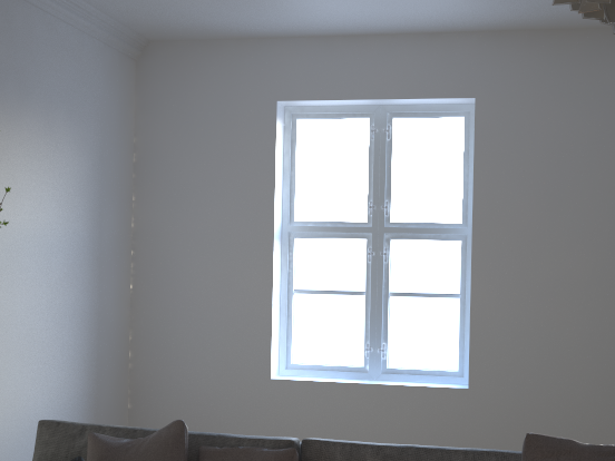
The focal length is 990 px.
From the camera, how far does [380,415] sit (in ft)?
19.3

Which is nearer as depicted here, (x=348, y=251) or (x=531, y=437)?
(x=531, y=437)

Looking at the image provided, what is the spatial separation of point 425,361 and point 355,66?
1.86 meters

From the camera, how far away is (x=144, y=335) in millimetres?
6234

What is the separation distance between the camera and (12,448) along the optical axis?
4.82m

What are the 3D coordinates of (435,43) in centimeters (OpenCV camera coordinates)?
(76, -110, 591)

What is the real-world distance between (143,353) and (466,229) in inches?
85.3

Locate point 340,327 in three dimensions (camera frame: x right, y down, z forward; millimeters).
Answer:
(208, 616, 6220)

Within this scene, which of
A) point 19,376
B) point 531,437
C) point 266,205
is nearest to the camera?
point 531,437

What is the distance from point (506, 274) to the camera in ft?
18.9

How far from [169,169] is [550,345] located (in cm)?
256

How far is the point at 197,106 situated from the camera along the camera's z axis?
622 centimetres

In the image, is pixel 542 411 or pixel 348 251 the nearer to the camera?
pixel 542 411

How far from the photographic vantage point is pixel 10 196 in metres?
4.80

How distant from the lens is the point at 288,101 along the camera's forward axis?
20.1ft

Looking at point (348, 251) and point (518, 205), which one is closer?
point (518, 205)

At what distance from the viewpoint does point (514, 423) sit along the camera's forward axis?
18.8ft

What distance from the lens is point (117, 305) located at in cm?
607

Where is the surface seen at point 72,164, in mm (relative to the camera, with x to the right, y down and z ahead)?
(-1293, -364, 5458)

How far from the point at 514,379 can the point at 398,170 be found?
146 cm

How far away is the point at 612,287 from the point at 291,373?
2.02m

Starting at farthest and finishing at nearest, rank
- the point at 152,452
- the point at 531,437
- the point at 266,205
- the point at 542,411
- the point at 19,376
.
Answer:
the point at 266,205
the point at 542,411
the point at 19,376
the point at 152,452
the point at 531,437

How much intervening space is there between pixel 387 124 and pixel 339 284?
1.05m
